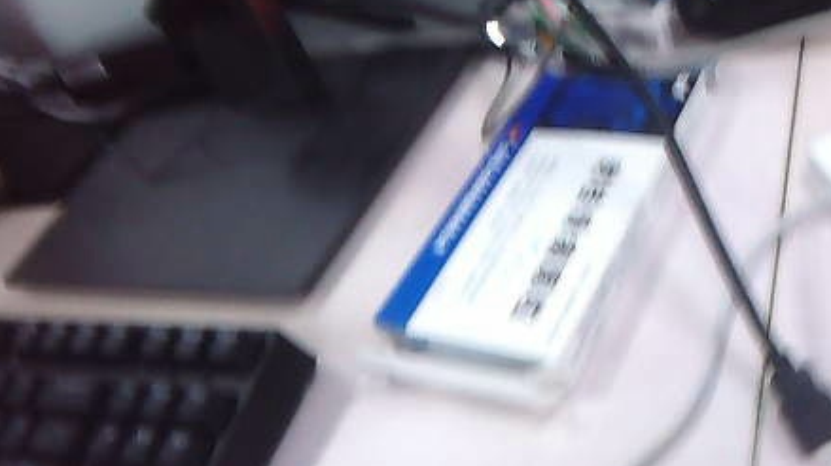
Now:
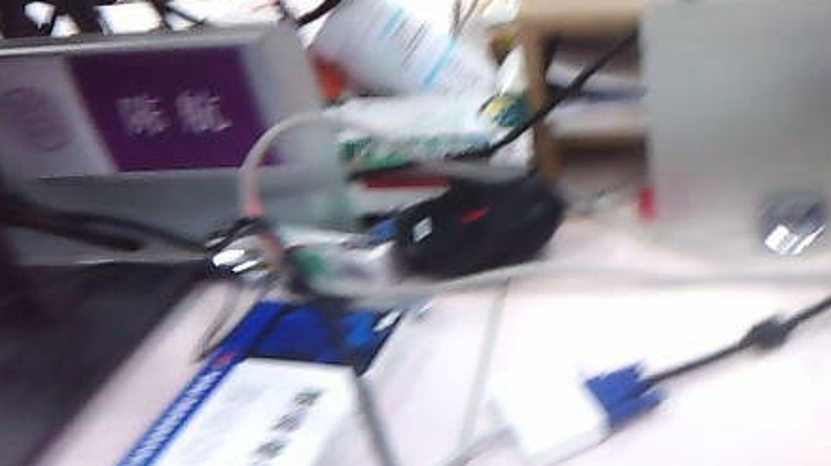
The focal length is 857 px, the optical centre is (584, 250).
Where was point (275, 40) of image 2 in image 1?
out of view
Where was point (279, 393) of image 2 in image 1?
[576, 164]
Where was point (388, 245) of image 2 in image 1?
[668, 3]
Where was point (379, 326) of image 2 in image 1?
[675, 91]
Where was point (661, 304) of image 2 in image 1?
out of view
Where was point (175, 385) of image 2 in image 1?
[471, 159]
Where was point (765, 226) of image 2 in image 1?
out of view
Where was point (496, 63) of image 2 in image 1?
out of view
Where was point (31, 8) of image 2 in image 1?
out of view
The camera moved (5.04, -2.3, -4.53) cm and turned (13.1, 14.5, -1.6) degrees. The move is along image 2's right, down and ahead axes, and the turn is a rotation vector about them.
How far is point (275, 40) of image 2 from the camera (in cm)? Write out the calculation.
In image 1: out of view, so can't triangulate
Depth ~ 50.8 cm
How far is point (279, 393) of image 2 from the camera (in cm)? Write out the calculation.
In image 1: (576, 164)
Lens distortion: small
Corrected for the turn = (576, 164) rotated by (-13.1, -14.5, 1.6) degrees = (352, 359)
Disparity in x = 352 - 279 = 73 px
Pixels from centre = 352 - 584 = -232 px
Depth = (focal length * move right - pixels from centre * move ahead) / disparity = (857 * 5.04 - (-232) * (-4.53)) / 73 = (4319.28 - 1050.96) / 73 = 3268.32 / 73 = 44.8 cm
